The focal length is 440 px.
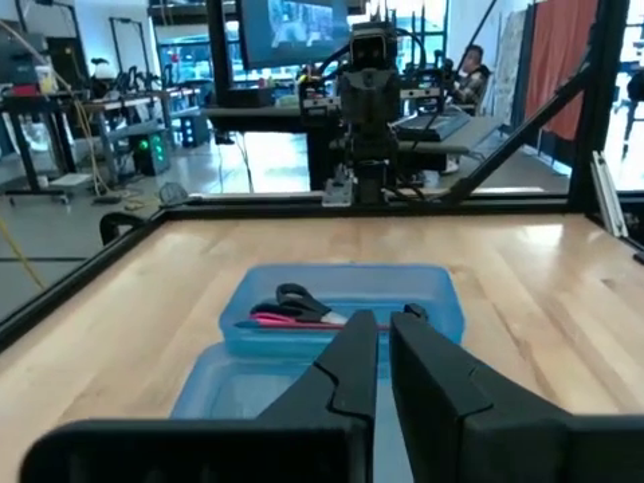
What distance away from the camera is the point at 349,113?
52.2 centimetres

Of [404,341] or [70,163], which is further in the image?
[70,163]

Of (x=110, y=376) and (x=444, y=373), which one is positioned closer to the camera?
(x=444, y=373)

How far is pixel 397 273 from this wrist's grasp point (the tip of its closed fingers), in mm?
379

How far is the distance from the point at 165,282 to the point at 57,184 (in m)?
4.278

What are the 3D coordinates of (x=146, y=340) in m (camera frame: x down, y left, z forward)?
(0.102, 0.180, 0.451)

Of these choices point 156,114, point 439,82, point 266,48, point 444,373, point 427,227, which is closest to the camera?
point 444,373

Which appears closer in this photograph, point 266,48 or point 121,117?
point 266,48

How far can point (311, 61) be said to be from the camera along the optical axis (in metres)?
1.441

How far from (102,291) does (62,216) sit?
12.213 ft

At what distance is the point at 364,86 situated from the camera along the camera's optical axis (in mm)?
512

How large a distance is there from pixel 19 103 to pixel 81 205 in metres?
0.935

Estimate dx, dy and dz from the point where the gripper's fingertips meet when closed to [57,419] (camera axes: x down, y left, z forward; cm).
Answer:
(12.2, 22.6, 24.2)

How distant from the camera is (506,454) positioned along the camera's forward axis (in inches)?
1.84

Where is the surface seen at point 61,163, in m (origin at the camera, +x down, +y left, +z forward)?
(-0.751, 2.498, 4.232)

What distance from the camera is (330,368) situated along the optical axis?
73 mm

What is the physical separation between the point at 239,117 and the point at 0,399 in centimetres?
102.4

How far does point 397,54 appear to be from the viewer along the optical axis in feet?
1.825

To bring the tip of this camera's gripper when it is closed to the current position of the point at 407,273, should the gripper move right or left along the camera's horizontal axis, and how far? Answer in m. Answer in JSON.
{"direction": "right", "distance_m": 0.081}

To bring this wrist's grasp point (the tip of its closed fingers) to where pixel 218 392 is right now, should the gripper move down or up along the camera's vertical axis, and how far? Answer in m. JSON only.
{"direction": "down", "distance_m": 0.100}

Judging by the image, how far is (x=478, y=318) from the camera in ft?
1.467

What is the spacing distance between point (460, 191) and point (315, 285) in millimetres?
389

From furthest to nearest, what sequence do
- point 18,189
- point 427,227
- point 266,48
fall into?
point 18,189 > point 266,48 > point 427,227

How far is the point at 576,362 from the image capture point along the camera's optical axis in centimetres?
37.1

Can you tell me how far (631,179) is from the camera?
3122 millimetres

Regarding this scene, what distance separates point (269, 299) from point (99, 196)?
14.149ft

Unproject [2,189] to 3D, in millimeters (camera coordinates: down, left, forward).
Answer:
(-481, 2984, 4128)
